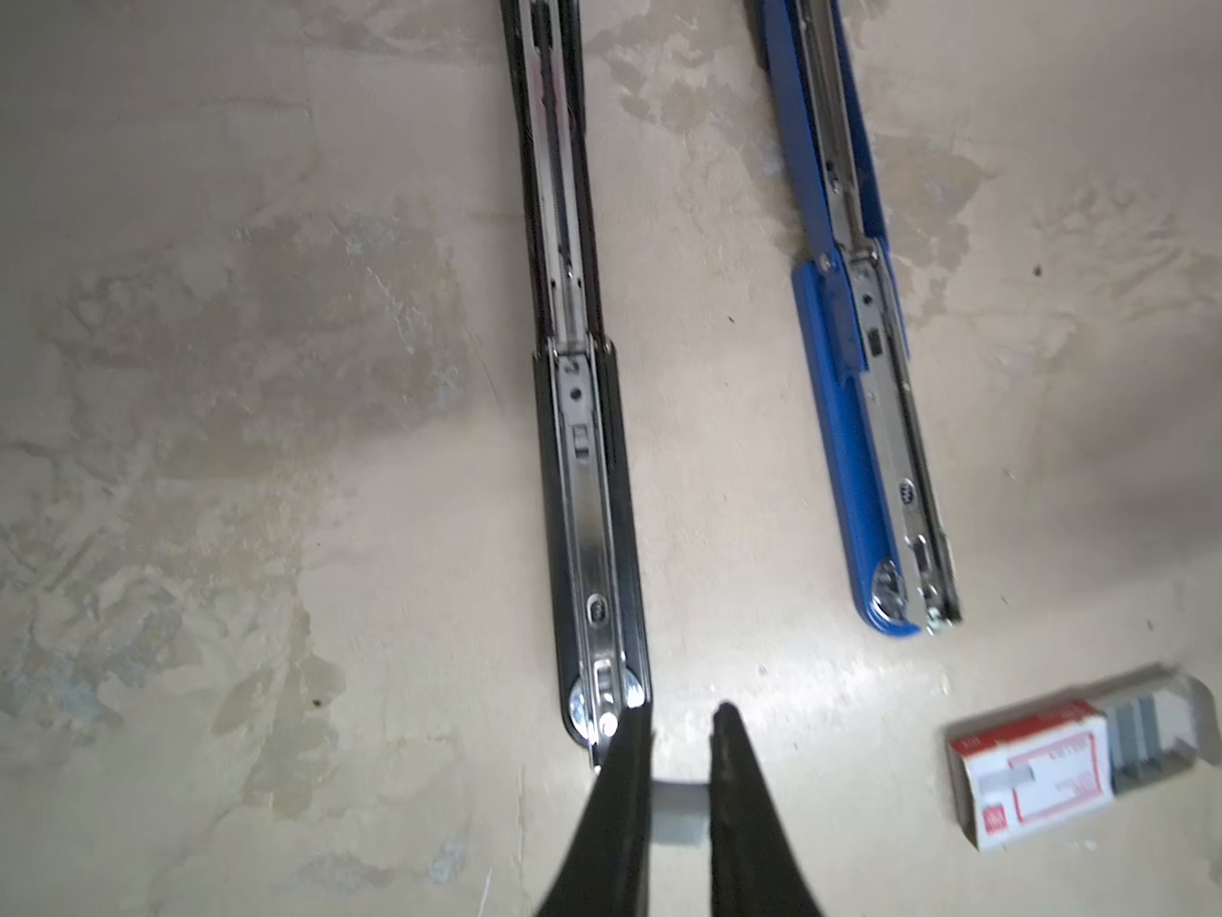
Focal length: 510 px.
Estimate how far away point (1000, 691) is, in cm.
23.2
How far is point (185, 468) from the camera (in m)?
0.189
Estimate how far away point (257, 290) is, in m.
0.191
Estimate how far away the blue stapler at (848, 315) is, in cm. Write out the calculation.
Real span: about 3.8 cm
Opposite edges: (800, 325), (900, 305)
Span in the image = sqrt((900 - 800)^2 + (325 - 305)^2) = 102 px
Depth = focal length * real span / span in the image = 510 * 3.8 / 102 = 19.0 cm
